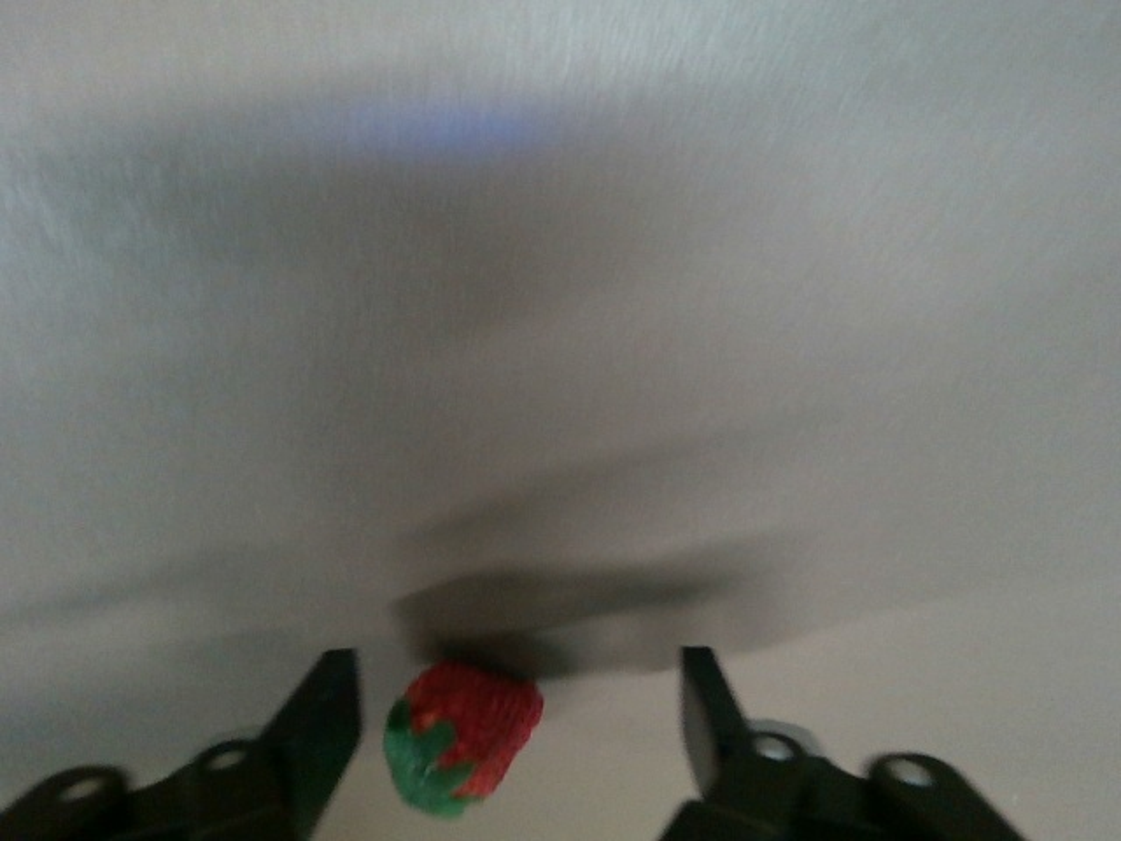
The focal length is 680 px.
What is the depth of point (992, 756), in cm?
18.9
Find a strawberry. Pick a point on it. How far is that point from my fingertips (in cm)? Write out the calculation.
Where the fingertips would meet: at (520, 670), depth ≈ 16.4 cm
Strawberry: at (461, 722), depth ≈ 15.2 cm
Forward = object depth - fingertip depth = 15.2 - 16.4 = -1.2 cm
Right of the fingertips ≈ -1.3 cm
Down from the fingertips ≈ 0.8 cm
Distance = √(forward² + right² + down²) = √((-1.2)² + (-1.3)² + 0.8²) = 1.9 cm
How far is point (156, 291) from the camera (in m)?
0.125
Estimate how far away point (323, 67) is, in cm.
11.0
